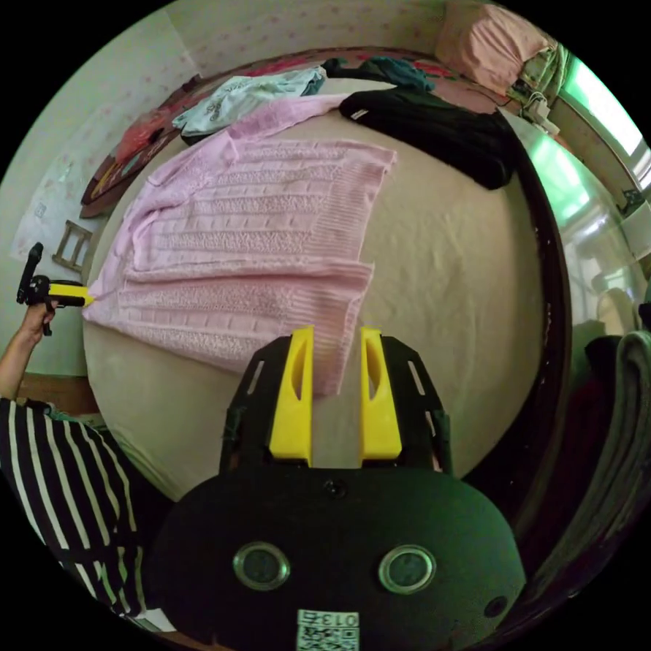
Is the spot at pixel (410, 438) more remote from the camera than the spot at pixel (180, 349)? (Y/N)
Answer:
N
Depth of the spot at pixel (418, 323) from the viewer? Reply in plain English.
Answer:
Estimated at 16.6cm.
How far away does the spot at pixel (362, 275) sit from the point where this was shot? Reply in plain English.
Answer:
That's 17.8cm.
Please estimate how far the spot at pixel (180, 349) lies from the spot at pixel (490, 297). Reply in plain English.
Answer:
32.9cm or so.
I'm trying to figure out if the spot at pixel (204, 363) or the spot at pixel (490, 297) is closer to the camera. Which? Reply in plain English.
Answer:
The spot at pixel (490, 297), it seems.
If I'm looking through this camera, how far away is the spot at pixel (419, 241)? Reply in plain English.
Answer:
I'd say 17.9cm.
